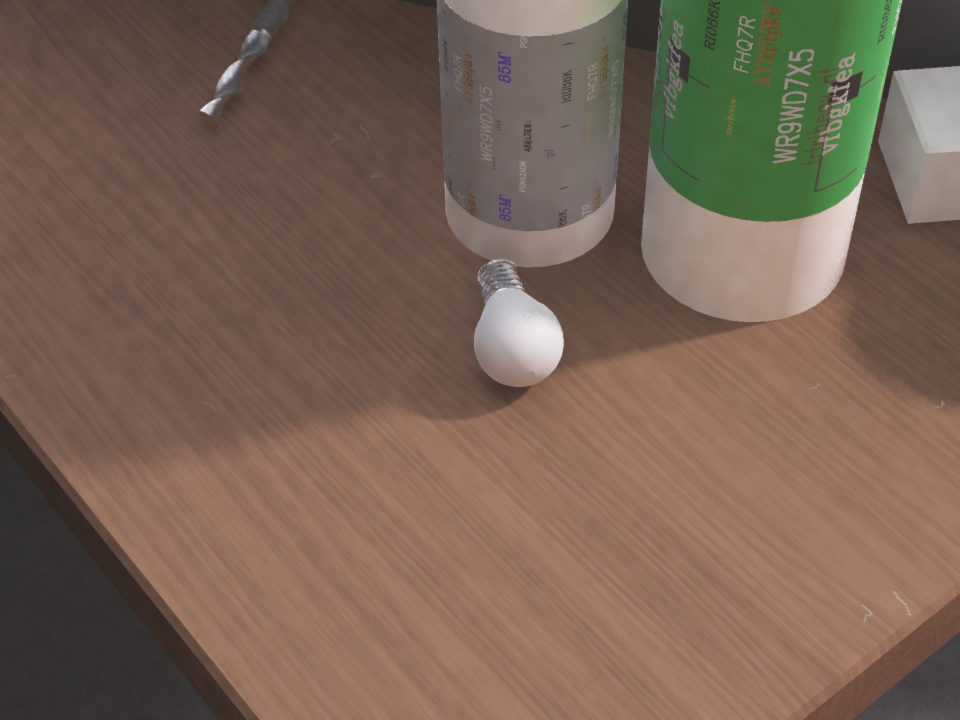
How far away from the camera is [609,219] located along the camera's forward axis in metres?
0.503

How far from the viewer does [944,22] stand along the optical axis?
51.5cm

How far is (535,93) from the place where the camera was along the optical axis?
446 mm

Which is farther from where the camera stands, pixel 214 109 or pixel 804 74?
pixel 214 109

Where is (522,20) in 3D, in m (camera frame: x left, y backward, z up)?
(-0.011, -0.428, 0.086)

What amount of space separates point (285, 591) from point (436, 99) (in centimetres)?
18.9

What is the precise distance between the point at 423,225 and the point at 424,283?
24 millimetres

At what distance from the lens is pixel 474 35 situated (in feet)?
1.437

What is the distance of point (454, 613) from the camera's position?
42.0cm

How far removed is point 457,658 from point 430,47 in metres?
0.232

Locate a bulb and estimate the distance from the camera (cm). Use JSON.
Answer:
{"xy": [514, 329], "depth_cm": 45.0}

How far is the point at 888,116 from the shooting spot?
515 millimetres

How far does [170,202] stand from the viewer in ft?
1.694

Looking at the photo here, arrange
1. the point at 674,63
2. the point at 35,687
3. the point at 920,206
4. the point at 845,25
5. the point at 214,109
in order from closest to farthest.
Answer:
the point at 845,25 → the point at 674,63 → the point at 920,206 → the point at 214,109 → the point at 35,687

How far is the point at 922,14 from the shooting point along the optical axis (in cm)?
51.5

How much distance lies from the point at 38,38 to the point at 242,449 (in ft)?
0.636

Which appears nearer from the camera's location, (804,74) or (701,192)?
(804,74)

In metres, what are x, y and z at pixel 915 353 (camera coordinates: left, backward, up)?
(-0.121, -0.473, 0.002)
